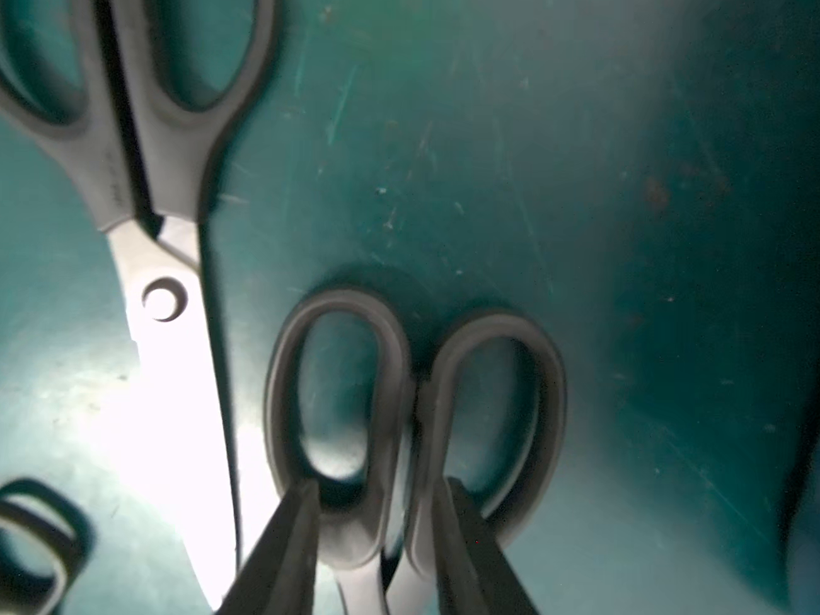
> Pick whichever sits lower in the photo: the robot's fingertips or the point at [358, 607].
The point at [358, 607]
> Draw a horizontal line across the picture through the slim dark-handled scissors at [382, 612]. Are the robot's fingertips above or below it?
Above
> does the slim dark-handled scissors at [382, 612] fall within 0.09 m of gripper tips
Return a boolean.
True
